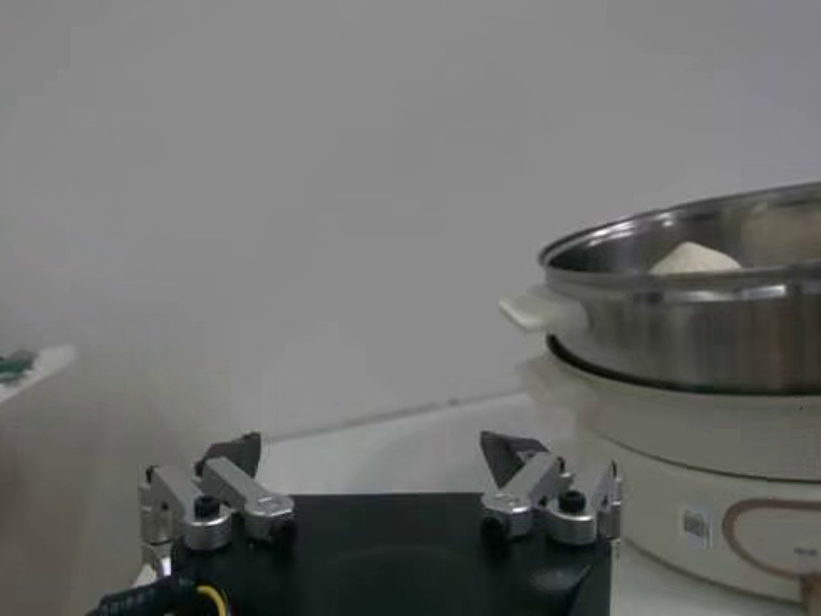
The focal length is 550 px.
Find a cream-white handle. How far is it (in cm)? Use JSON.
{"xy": [545, 313], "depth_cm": 39.7}
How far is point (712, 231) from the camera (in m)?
0.518
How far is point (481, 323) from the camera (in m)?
0.735
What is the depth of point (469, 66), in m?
0.660
